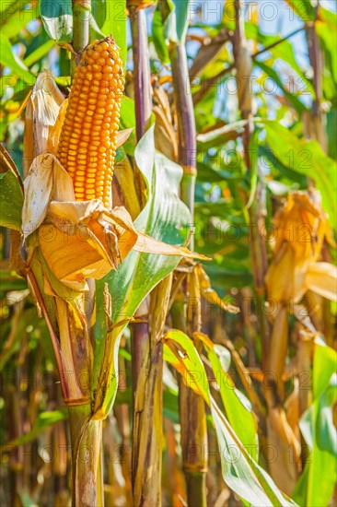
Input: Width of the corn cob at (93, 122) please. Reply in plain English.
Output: From the image, the width of the corn cob at (93, 122) is estimated at 0.047 m.
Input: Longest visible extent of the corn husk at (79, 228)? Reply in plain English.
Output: Tip to tip, the corn husk at (79, 228) measures about 0.177 m.
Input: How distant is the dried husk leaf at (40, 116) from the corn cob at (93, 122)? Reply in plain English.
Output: The straight-line distance between the corn cob at (93, 122) and the dried husk leaf at (40, 116) is 0.085 m.
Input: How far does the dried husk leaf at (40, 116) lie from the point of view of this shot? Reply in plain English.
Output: In camera coordinates, the dried husk leaf at (40, 116) has a depth of 0.925 m.
